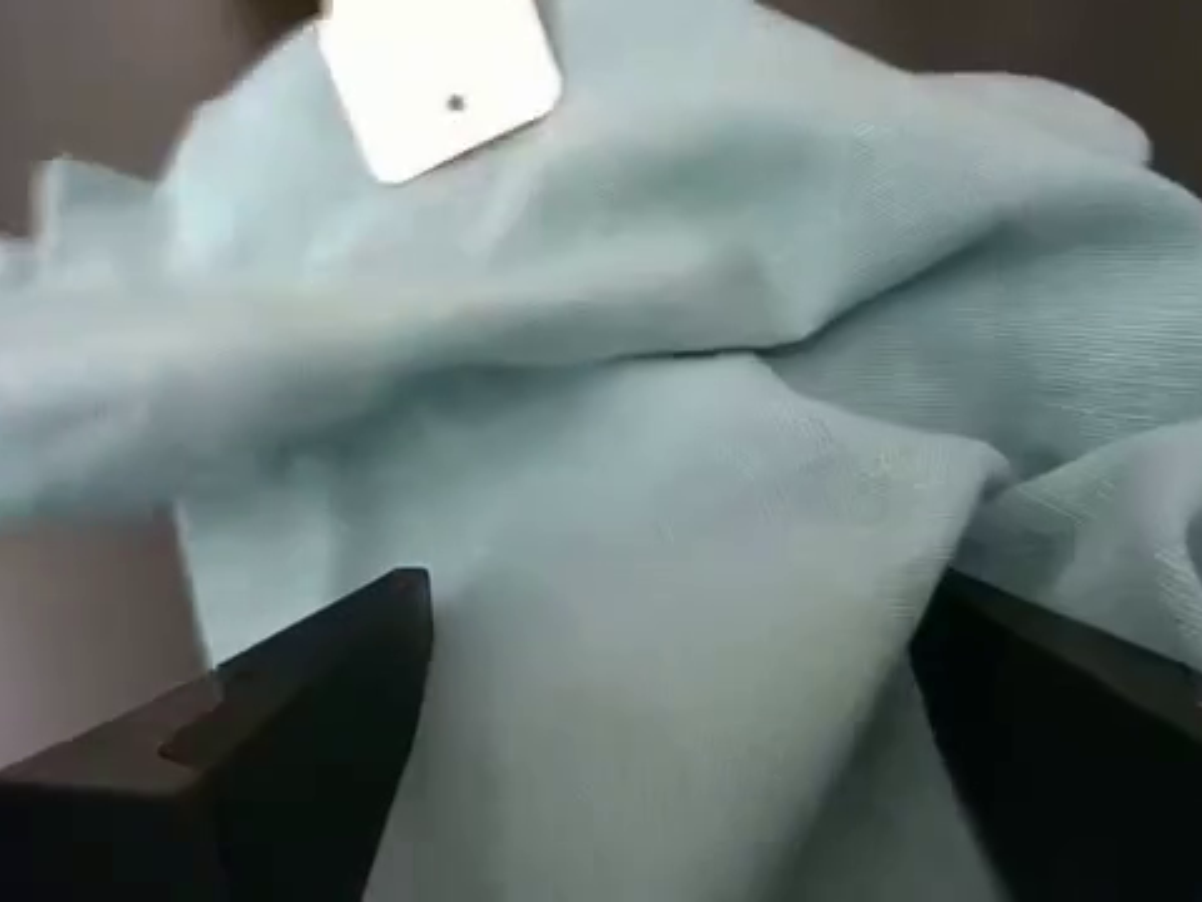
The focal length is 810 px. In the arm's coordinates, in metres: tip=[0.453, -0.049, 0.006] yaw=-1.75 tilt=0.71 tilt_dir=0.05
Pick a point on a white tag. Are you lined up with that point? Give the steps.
White tag: at (444, 88)
Spot straight below the gripper: (675, 600)
Error right in the image ≈ -0.037 m
Error up in the image ≈ 0.092 m
Image right, in the arm's axes = (cos(yaw), sin(yaw)) = (cos(-1.75), sin(-1.75)) = (-0.178, -0.984)
Image up, in the arm's axes = (-sin(yaw), cos(yaw)) = (0.984, -0.178)
Move = error right × image right + error up × image up = -0.037 × (-0.178, -0.984) + 0.092 × (0.984, -0.178) = (0.097, 0.020) m
Goal = tip + move = (0.453, -0.049) + (0.097, 0.020) = (0.550, -0.029) m
Distance to move = √(0.097² + 0.020²) = 0.099 m
Lined up (within 0.02 m)? 0.099 ≥ 0.02, so no
